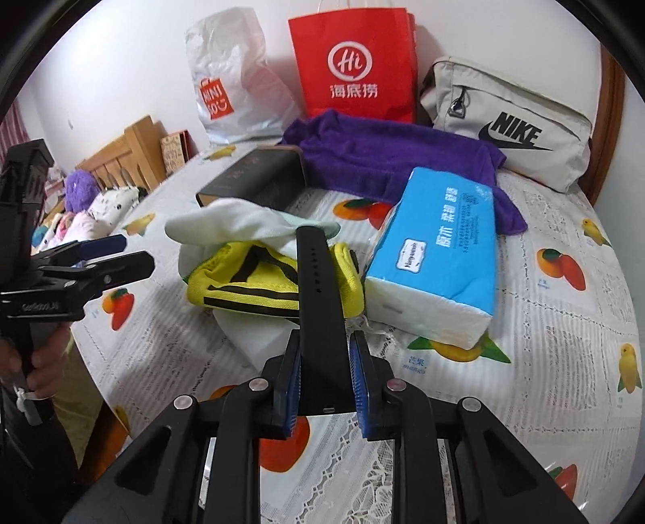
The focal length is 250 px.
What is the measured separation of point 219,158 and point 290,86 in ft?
0.778

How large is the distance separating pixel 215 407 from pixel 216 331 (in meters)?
0.146

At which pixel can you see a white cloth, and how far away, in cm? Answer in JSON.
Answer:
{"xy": [234, 225], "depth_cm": 15.6}

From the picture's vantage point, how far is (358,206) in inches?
11.27

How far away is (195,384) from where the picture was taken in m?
0.170

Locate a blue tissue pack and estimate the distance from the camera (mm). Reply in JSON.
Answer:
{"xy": [439, 258], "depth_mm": 150}

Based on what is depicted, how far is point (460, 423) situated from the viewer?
0.058 meters

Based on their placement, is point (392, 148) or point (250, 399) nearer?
point (250, 399)

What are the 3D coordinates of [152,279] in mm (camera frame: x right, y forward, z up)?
(-218, 254, -6)

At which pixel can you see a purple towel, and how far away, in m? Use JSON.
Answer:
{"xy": [383, 153], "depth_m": 0.365}

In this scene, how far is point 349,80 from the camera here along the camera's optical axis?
369mm

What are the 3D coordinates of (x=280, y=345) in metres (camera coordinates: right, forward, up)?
(-0.031, 0.157, -0.047)

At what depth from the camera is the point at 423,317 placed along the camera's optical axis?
0.158m

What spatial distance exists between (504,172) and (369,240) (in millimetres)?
299

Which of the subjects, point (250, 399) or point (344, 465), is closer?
point (250, 399)

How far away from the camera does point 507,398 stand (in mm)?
132

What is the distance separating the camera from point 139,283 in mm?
254

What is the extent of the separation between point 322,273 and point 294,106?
488 millimetres

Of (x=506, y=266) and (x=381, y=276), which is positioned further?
(x=506, y=266)

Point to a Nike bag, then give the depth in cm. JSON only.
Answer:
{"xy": [508, 120], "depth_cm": 27.0}

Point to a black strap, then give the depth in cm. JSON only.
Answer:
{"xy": [320, 282], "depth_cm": 13.7}

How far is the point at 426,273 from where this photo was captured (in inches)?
5.72
